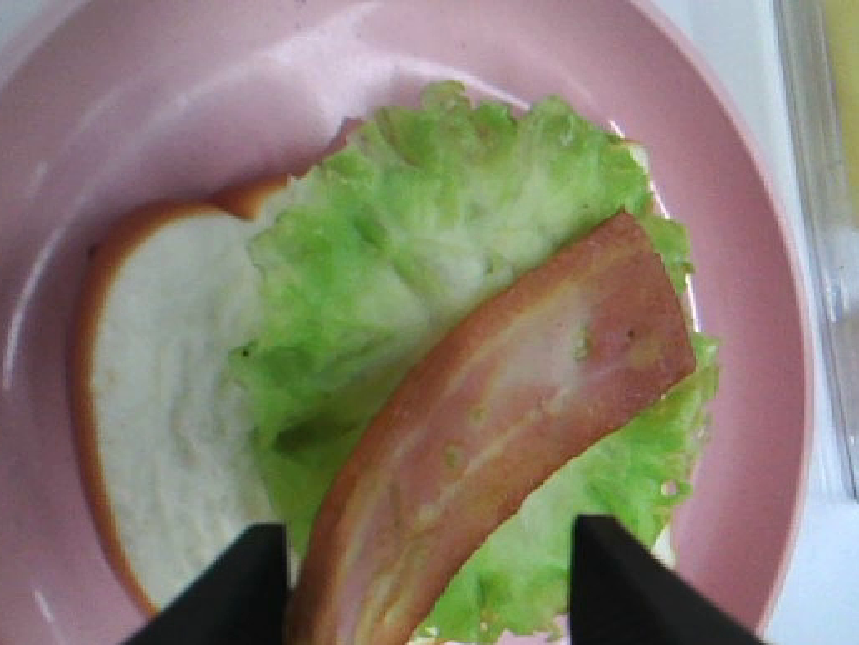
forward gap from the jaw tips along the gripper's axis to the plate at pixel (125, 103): 0.059 m
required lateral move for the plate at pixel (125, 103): Left
